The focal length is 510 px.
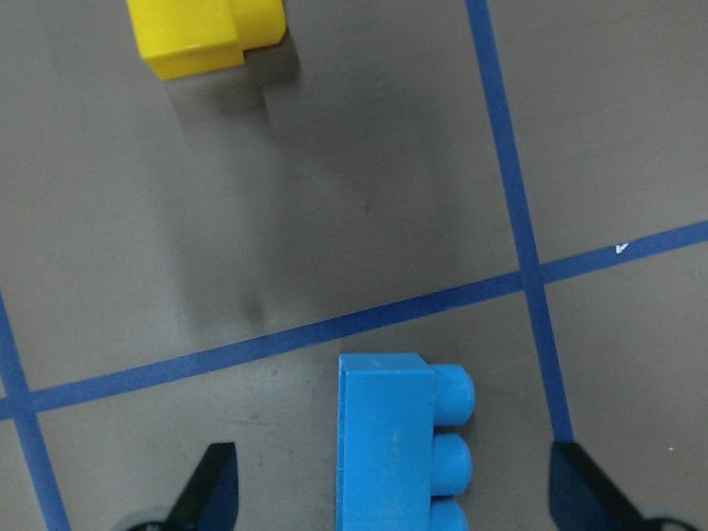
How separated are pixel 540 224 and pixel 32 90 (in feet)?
0.77

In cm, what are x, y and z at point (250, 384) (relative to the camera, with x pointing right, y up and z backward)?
(-4.9, -5.4, -23.5)

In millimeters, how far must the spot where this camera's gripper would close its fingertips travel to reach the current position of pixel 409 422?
54

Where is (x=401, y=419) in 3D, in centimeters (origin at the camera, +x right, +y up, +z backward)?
(1.8, -6.3, -21.2)

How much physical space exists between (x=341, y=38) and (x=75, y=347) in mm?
181

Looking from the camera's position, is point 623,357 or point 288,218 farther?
point 623,357

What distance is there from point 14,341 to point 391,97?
0.650 ft

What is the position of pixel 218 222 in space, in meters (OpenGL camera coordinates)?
(-0.062, 0.020, -0.229)

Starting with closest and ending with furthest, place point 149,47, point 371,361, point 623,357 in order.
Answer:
point 149,47
point 371,361
point 623,357

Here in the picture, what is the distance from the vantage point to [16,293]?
22.2 centimetres

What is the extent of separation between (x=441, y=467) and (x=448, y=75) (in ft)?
0.57

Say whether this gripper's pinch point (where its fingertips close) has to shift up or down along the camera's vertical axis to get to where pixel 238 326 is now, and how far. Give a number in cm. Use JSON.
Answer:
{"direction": "up", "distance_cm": 3.1}

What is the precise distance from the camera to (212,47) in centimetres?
19.9

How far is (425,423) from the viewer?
213mm

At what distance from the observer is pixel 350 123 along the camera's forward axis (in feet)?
0.76

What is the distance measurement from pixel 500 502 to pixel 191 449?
0.495ft

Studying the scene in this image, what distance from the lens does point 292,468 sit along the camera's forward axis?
24.1 cm

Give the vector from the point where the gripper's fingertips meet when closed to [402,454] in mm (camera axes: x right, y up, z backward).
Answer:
(6, -20, -53)

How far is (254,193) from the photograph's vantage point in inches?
9.06

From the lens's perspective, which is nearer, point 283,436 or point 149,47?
point 149,47

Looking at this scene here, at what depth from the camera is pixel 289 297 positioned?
235 mm

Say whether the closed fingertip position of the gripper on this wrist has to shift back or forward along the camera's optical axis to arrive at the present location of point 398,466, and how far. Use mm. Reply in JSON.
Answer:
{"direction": "forward", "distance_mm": 53}

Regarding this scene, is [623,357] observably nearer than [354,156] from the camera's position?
No

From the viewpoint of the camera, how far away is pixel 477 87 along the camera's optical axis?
0.24 m

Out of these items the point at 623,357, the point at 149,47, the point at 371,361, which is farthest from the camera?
the point at 623,357

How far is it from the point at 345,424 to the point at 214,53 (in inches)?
6.23

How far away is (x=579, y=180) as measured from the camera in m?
0.24
